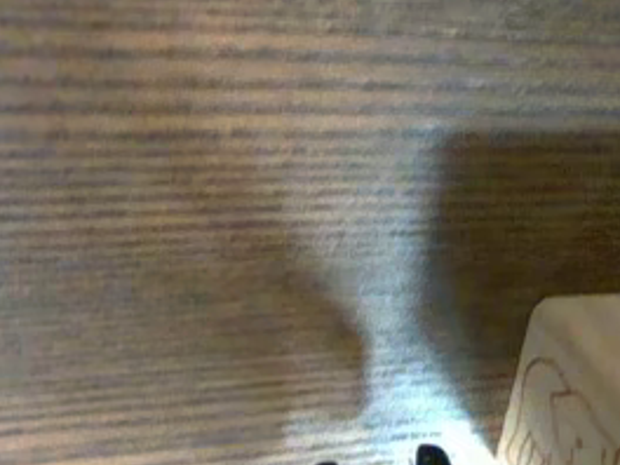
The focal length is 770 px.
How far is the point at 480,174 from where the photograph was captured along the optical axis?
0.09 m

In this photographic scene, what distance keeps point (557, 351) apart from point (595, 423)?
0.01 m

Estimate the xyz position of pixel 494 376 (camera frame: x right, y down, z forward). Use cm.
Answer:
(2.6, 2.0, 10.6)

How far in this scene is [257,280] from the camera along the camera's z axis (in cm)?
9.2

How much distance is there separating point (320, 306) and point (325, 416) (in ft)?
0.06

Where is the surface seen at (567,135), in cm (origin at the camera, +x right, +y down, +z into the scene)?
(3.1, -1.2, 9.1)

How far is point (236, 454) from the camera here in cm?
10.4

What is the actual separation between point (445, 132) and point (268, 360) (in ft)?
0.12

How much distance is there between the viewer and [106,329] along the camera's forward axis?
3.59 inches

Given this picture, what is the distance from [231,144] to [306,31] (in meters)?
0.01

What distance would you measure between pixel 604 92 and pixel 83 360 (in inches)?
2.76

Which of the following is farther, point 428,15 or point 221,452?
point 221,452

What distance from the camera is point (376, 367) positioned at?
0.10m

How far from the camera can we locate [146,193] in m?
0.08

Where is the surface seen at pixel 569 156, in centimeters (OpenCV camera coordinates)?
(3.2, -0.9, 9.3)

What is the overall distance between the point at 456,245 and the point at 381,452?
3.4 centimetres

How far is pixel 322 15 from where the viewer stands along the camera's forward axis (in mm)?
79

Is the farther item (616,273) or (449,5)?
(616,273)

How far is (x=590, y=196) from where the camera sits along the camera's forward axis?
0.315 ft

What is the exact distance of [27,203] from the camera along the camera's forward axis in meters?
0.08

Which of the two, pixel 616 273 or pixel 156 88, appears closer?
pixel 156 88
